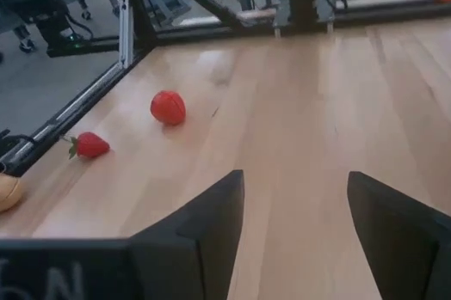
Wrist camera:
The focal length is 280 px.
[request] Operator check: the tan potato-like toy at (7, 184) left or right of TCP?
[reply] Left, judging by the image.
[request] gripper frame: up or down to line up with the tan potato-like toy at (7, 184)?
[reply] Go down.
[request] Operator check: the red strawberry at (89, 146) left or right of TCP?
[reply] Left, judging by the image.
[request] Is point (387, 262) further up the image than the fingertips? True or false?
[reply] False.
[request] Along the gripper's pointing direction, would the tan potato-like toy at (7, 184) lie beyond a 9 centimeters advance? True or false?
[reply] true
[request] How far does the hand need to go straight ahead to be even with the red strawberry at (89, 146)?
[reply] About 23.0 centimeters.
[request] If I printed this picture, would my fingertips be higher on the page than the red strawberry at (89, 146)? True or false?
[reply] False.
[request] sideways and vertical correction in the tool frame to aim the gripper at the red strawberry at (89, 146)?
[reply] Move 23.6 centimeters to the left and 7.0 centimeters down.
